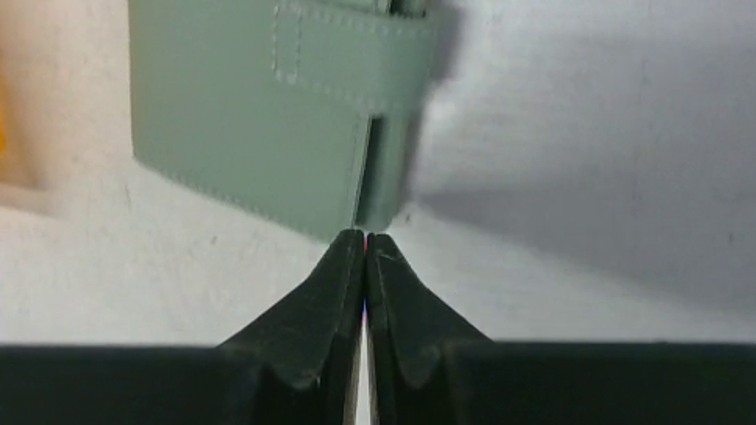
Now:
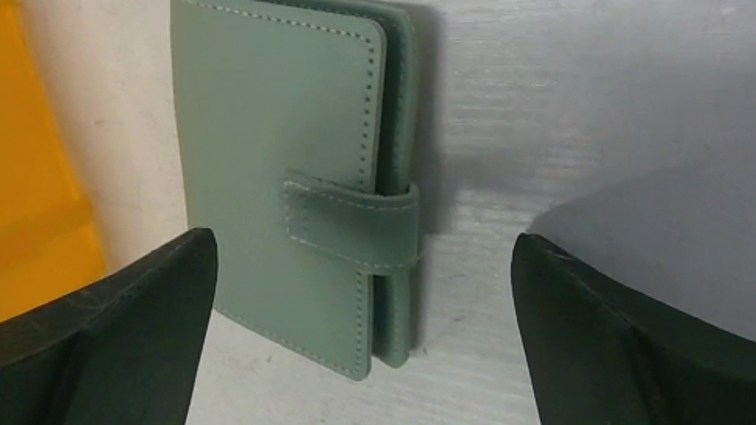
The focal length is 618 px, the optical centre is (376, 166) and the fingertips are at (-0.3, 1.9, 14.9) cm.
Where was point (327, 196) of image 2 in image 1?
[330, 20]
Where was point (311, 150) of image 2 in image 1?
out of view
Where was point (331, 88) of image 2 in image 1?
out of view
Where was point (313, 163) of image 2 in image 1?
out of view
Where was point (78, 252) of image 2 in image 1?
out of view
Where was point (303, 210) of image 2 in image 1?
[297, 39]
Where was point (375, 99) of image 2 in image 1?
out of view
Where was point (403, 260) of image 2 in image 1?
[412, 100]
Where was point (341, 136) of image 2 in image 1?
out of view
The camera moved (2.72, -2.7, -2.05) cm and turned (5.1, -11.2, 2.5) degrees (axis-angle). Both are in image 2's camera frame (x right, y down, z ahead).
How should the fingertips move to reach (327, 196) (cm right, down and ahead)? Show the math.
Same point in image 1: (330, 20)
Lens distortion: small
Corrected for the turn = (330, 20) rotated by (-5.1, 11.2, -2.5) degrees = (446, 76)
Shift in y = 76 − 196 = -120 px
Pixels from centre = 76 − 166 = -90 px
Depth = (focal length × move down − pixels from centre × move ahead) ÷ shift = (618 × (-2.7) − (-90) × (-2.05)) ÷ (-120) = (-1668.6 − 184.5) ÷ (-120) = -1853.1 ÷ (-120) = 15.4 cm
Right of the camera = (x − centre x) × depth ÷ focal length = (327 − 376) × 15.4 ÷ 618 = -1.2 cm
Down from the camera = (y − centre y) × depth ÷ focal length = (196 − 166) × 15.4 ÷ 618 = 0.7 cm
From the fingertips = (right, down, depth) − fingertips = (-1.2, 0.7, 15.4) − (-0.3, 1.9, 14.9) = (-0.9, -1.2, 0.5) cm
Between the fingers? maybe
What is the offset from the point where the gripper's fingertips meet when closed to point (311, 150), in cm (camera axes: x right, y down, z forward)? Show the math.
Same point in image 1: out of view, so can't triangulate
Depth ≈ 15.5 cm
Right of the camera = (x − centre x) × depth ÷ focal length = (311 − 376) × 15.5 ÷ 618 = -1.6 cm
Down from the camera = (y − centre y) × depth ÷ focal length = (150 − 166) × 15.5 ÷ 618 = -0.4 cm
From the fingertips = (right, down, depth) − fingertips = (-1.6, -0.4, 15.5) − (-0.3, 1.9, 14.9) = (-1.3, -2.3, 0.6) cm
Between the fingers? no
